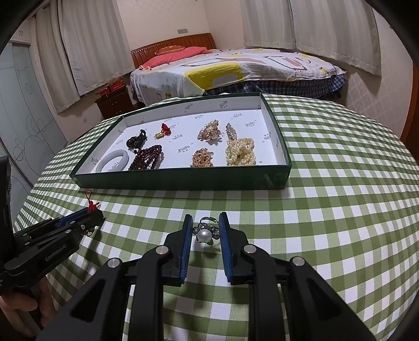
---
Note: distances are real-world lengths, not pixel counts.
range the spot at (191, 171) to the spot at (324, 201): 14cm.
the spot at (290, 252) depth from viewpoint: 11cm.
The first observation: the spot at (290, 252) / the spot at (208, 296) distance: 7cm.
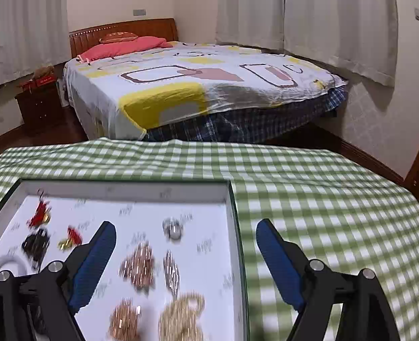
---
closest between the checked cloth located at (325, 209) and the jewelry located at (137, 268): The jewelry.
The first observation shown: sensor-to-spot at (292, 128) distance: 22cm.
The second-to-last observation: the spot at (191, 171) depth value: 15cm.
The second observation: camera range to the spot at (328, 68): 112cm.
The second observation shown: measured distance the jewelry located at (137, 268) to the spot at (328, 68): 153cm.
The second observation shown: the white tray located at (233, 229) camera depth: 20cm.
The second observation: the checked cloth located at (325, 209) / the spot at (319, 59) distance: 132cm.
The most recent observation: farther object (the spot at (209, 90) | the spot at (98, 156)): The spot at (209, 90).
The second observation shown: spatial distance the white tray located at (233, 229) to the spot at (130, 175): 16cm.
